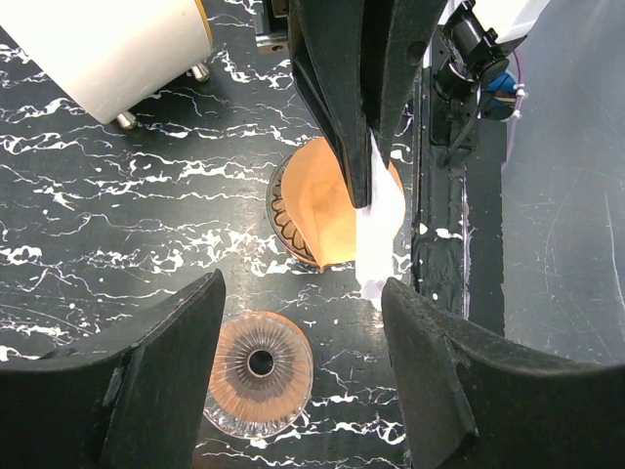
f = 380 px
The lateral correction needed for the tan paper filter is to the right.
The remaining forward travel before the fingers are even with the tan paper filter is one hundred eighty-three millimetres.
